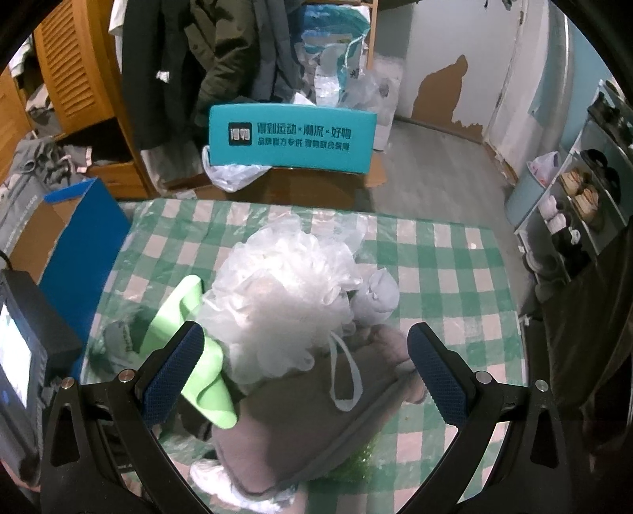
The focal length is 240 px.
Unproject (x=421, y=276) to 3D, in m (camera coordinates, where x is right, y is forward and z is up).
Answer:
(0.163, 0.321, -0.030)

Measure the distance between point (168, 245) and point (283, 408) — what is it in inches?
10.65

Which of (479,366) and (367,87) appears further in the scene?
(367,87)

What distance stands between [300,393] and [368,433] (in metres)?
0.068

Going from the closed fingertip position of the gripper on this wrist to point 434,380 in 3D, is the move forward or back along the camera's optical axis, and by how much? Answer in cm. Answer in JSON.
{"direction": "back", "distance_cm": 5.6}

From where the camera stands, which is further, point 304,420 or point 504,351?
point 504,351

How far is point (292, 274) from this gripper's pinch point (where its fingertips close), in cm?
6.3

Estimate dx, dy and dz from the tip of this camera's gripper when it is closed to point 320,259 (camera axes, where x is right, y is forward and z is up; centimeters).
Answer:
(1.0, 6.3, 3.3)

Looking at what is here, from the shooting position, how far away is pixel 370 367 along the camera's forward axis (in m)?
0.185

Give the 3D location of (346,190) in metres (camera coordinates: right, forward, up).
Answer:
(0.097, 0.570, 0.156)

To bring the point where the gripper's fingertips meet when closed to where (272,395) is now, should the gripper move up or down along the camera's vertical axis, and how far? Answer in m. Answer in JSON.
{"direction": "down", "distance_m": 0.075}

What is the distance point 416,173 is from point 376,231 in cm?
87.0

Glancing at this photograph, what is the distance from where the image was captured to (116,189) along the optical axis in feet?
2.549

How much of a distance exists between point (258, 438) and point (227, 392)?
0.046 meters

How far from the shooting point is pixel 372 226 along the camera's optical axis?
1.136ft

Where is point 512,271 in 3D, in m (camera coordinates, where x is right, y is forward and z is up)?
(0.873, 0.759, -0.068)

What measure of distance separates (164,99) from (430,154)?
49.22 inches

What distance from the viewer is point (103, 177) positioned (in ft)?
2.376

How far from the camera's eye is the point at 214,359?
0.175 m

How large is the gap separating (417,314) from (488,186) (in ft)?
4.000

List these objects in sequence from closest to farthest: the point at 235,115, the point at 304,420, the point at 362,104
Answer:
1. the point at 304,420
2. the point at 235,115
3. the point at 362,104

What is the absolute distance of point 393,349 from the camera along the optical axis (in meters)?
0.201

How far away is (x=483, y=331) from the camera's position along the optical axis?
268mm

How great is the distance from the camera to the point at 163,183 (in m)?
0.708

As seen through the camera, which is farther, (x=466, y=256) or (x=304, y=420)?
(x=466, y=256)

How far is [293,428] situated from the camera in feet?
0.503

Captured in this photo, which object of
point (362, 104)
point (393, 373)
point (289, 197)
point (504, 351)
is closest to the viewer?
point (393, 373)
